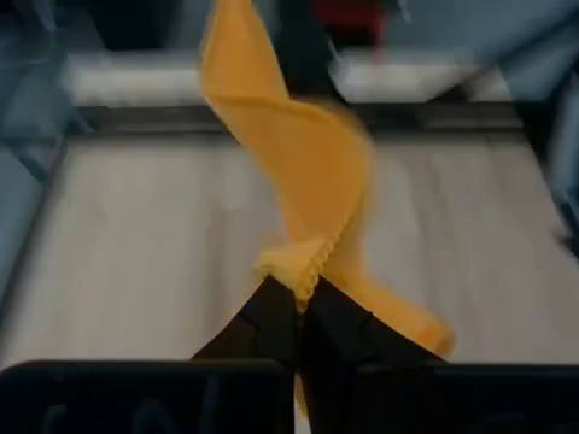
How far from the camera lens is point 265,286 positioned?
89 millimetres

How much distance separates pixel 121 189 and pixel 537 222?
0.578 m

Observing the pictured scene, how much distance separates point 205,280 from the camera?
1.595 feet

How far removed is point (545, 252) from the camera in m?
0.520

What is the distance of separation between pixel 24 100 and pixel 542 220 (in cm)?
215.6

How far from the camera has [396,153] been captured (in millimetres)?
598

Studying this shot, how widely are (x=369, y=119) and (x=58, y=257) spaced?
485 mm

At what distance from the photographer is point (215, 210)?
0.538 meters

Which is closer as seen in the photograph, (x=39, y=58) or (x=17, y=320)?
(x=17, y=320)

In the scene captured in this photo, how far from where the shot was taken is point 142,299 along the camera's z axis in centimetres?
47.0

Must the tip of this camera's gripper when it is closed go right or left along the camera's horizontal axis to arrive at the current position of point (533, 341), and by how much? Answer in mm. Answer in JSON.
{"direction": "right", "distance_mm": 277}

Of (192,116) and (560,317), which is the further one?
(192,116)

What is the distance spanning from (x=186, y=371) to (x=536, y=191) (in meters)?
0.643

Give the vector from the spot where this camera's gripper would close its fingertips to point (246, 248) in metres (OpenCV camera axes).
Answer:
(-0.060, 0.022, 0.401)

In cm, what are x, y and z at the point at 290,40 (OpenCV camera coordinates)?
(0.0, -21.5, 47.7)

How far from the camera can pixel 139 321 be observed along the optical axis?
1.500ft

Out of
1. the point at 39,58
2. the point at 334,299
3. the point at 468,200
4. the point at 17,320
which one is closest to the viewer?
the point at 334,299

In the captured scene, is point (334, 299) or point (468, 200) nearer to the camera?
point (334, 299)

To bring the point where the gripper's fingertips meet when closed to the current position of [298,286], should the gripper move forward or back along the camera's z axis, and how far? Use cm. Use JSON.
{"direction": "back", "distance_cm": 2.1}

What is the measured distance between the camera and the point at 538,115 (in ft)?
1.987

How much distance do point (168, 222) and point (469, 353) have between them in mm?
406

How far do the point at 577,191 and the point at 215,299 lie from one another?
51.9 cm

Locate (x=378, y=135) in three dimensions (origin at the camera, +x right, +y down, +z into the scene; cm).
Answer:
(13.6, -12.6, 61.5)

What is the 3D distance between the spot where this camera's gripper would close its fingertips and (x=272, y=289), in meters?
0.025

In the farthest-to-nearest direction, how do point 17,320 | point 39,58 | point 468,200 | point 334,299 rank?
1. point 39,58
2. point 468,200
3. point 17,320
4. point 334,299

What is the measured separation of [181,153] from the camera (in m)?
0.589

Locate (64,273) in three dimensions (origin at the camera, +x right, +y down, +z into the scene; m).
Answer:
(-0.292, 0.073, 0.484)
